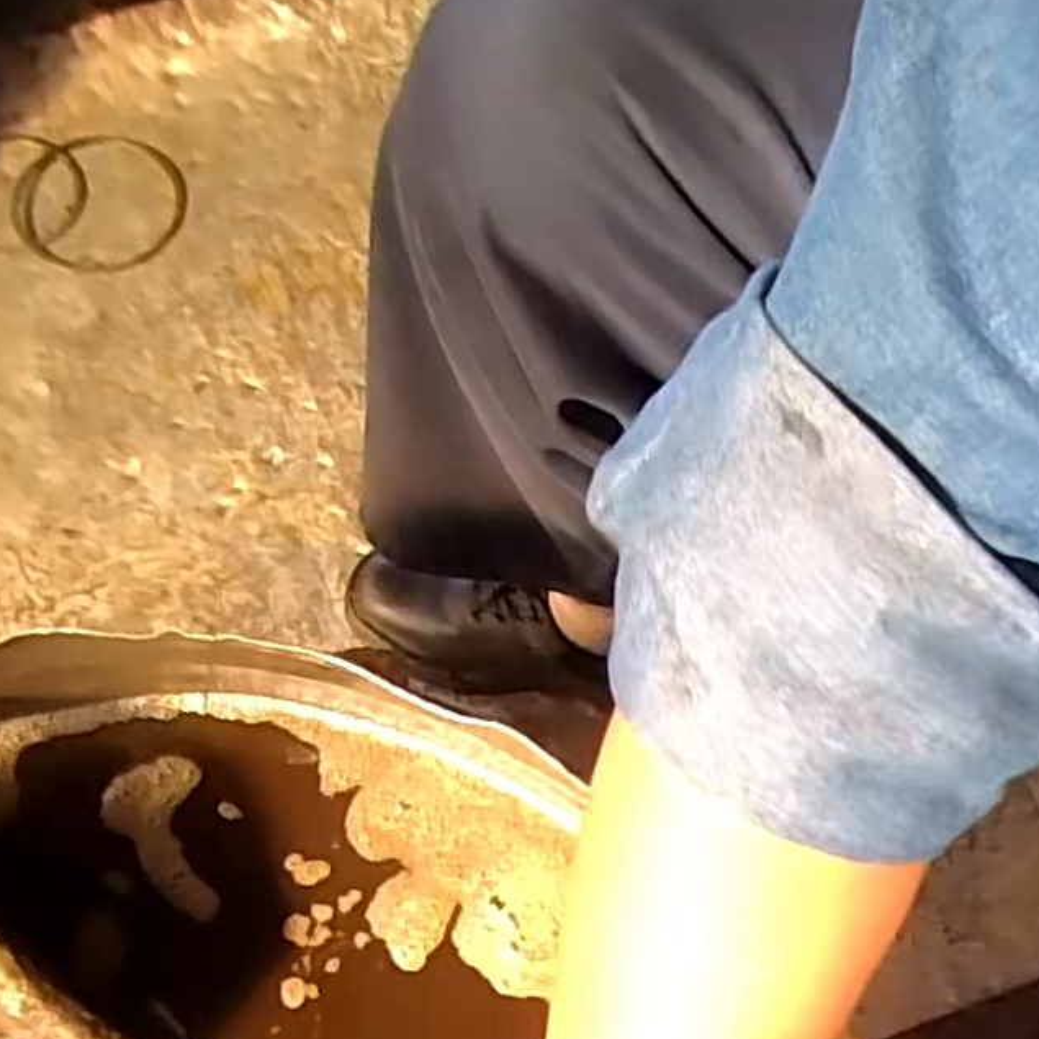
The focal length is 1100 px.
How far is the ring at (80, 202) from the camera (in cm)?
90.1
